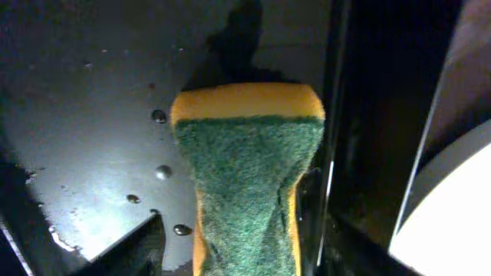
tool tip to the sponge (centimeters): 2.1
